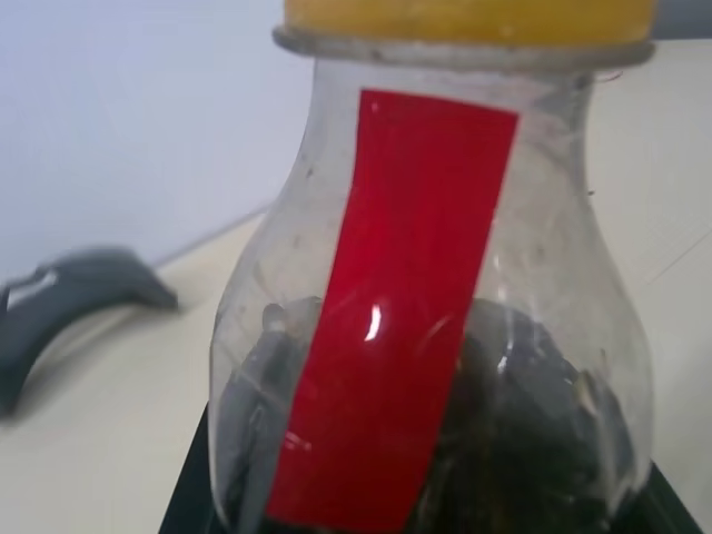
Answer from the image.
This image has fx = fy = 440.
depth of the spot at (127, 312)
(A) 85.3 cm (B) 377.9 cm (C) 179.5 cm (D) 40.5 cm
(D)
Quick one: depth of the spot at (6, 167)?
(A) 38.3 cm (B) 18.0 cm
(A)
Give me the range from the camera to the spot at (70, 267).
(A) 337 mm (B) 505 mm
(A)
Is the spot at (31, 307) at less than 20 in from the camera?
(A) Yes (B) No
(A)
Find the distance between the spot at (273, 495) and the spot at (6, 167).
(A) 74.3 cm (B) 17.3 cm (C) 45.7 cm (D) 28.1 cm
(C)
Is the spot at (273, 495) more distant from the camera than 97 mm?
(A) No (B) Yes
(A)
